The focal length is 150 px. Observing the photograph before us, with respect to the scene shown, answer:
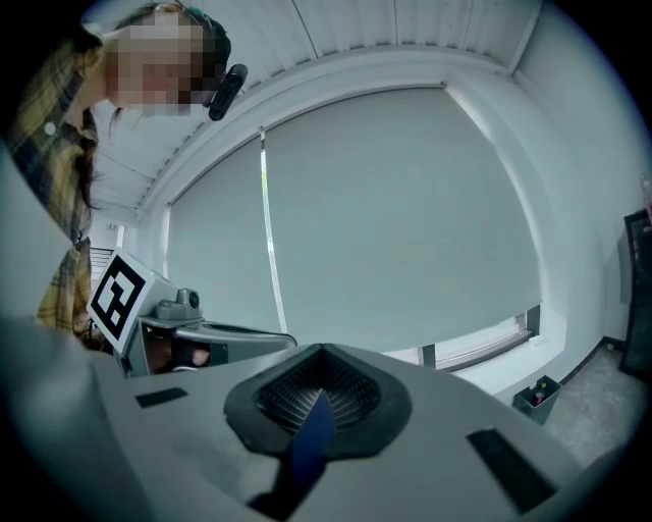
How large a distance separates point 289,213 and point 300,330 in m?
0.71

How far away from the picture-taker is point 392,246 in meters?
0.74

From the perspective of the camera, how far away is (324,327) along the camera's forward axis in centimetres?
81.6

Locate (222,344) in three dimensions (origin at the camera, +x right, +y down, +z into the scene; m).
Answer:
(-0.077, 0.059, 0.095)

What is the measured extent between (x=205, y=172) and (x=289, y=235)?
1.35 m

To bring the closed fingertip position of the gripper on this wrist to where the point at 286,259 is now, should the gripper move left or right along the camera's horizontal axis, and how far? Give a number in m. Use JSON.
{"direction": "left", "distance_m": 0.224}

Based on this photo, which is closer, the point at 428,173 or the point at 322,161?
the point at 428,173

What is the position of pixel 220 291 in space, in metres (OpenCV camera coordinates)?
(-0.816, 0.205, 1.055)

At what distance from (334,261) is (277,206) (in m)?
0.52

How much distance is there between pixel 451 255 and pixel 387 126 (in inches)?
35.11

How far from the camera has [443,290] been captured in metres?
0.66

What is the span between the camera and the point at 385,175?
763 mm

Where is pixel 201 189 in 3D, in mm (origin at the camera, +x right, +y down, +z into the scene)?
(-1276, -777, 1234)

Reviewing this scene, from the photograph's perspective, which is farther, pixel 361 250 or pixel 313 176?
pixel 313 176

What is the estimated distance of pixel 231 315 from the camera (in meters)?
1.01

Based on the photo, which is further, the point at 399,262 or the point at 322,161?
the point at 322,161

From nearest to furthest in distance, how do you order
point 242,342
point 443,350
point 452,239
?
point 242,342 < point 452,239 < point 443,350

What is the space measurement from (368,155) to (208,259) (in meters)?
1.42

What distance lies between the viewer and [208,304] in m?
1.10

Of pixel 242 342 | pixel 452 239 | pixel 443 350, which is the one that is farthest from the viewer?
pixel 443 350

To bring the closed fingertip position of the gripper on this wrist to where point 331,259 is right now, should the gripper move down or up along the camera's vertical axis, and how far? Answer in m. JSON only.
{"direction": "up", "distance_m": 0.081}

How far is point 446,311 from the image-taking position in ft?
2.11

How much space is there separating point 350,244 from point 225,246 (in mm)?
938

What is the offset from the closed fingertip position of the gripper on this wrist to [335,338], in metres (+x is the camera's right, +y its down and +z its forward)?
(0.063, 0.354, 0.689)

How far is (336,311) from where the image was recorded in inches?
31.59

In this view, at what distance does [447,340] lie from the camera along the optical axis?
624 millimetres

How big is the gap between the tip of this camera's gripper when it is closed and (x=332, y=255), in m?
0.73
